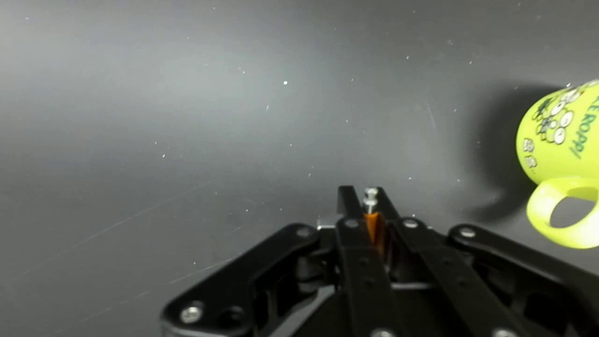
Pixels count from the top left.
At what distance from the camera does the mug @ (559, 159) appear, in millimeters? 223 mm from the camera.
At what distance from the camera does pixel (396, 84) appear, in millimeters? 279 mm from the camera.
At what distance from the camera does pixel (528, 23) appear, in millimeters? 271 mm from the camera.
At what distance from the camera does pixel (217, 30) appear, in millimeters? 287 mm from the camera.
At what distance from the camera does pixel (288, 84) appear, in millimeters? 285 mm from the camera.
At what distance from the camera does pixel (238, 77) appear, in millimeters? 287 mm from the camera.
